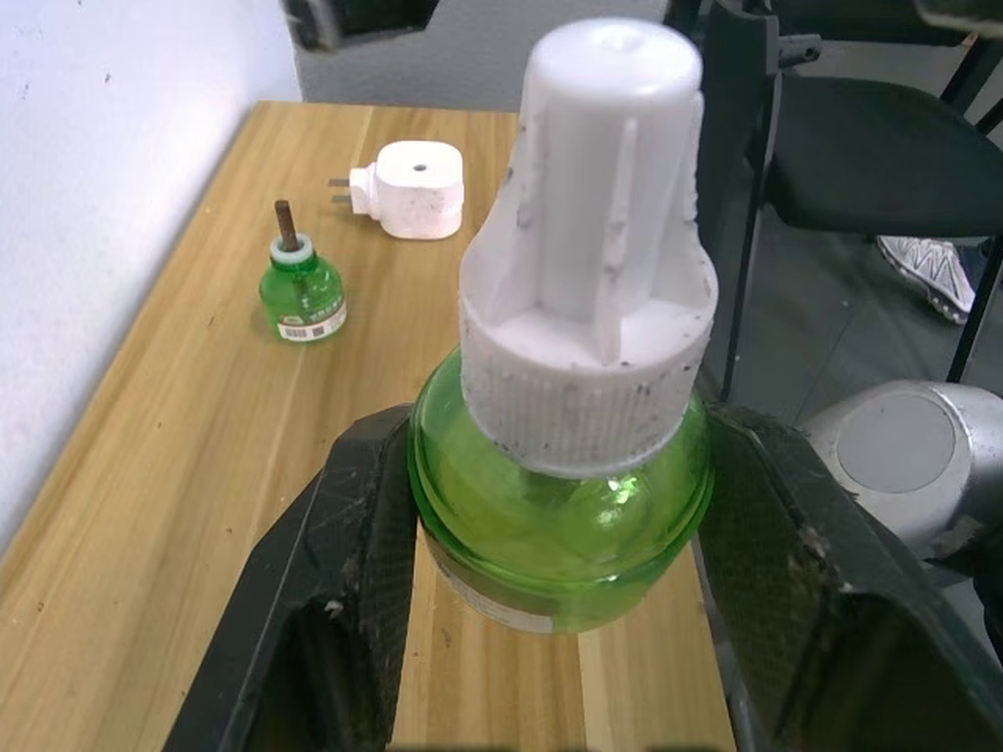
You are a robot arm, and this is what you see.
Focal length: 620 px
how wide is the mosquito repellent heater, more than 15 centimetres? No.
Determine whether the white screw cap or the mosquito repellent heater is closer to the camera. The closer one is the white screw cap.
